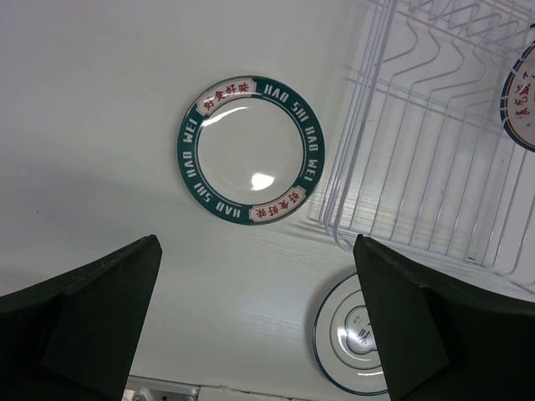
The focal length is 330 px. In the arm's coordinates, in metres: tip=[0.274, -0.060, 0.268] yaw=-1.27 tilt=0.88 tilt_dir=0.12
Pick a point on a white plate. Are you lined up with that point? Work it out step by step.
White plate: at (252, 148)
Where the gripper would land if lowered straight down: (220, 215)
Gap right in the picture ≈ 0.040 m
Gap up in the picture ≈ 0.082 m
Picture right, in the arm's axes = (cos(yaw), sin(yaw)) = (cos(-1.27), sin(-1.27)) = (0.296, -0.955)
Picture up, in the arm's axes = (-sin(yaw), cos(yaw)) = (0.955, 0.296)
Move = gap right * picture right + gap up * picture up = 0.040 * (0.296, -0.955) + 0.082 * (0.955, 0.296) = (0.090, -0.014) m
New position = tip + move = (0.274, -0.060) + (0.090, -0.014) = (0.364, -0.074) m
Length of the move = sqrt(0.090^2 + (-0.014)^2) = 0.091 m
Lined up (within 0.02 m)? 0.091 >= 0.02, so no
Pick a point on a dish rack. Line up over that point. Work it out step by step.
Dish rack: at (430, 179)
Where the gripper would land if lowered straight down: (220, 215)
Gap right in the picture ≈ 0.296 m
Gap up in the picture ≈ 0.045 m
Picture right, in the arm's axes = (cos(yaw), sin(yaw)) = (cos(-1.27), sin(-1.27)) = (0.296, -0.955)
Picture up, in the arm's axes = (-sin(yaw), cos(yaw)) = (0.955, 0.296)
Move = gap right * picture right + gap up * picture up = 0.296 * (0.296, -0.955) + 0.045 * (0.955, 0.296) = (0.131, -0.269) m
New position = tip + move = (0.274, -0.060) + (0.131, -0.269) = (0.405, -0.329) m
Length of the move = sqrt(0.131^2 + (-0.269)^2) = 0.299 m
Lined up to begin with (within 0.02 m)? 0.299 >= 0.02, so no
